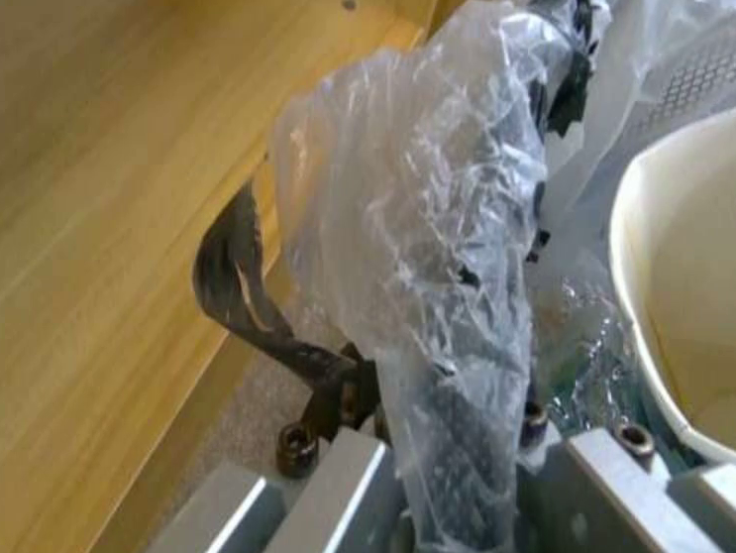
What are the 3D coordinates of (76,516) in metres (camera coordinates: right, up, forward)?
(-0.158, -0.098, 0.261)

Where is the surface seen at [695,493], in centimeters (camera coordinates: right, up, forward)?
(5.6, -2.8, 7.9)

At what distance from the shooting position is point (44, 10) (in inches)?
15.45

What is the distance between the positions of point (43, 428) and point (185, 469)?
10.0 centimetres

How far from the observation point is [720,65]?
164mm

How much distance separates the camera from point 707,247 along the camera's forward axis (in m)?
0.183

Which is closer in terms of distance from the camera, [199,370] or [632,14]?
[632,14]

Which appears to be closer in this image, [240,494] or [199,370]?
[240,494]

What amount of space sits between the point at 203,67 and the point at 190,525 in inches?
14.56

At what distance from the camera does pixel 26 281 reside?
305 millimetres

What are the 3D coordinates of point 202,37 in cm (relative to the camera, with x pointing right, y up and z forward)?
(-13.7, 14.9, 41.2)

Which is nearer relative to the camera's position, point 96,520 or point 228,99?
point 96,520

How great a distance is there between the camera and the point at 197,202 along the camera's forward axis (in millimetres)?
349

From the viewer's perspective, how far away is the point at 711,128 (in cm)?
17.5

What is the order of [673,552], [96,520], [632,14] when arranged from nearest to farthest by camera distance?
[673,552], [632,14], [96,520]

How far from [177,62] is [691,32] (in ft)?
1.179

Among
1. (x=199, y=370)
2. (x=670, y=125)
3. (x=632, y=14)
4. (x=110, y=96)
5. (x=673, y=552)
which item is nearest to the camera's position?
(x=673, y=552)

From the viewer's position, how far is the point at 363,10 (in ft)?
1.524

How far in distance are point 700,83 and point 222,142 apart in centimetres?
30.8

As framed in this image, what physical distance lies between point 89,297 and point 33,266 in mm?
39

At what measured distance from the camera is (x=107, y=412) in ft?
0.933

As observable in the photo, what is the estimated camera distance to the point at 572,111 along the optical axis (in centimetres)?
13.1

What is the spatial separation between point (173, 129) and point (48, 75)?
3.81 inches
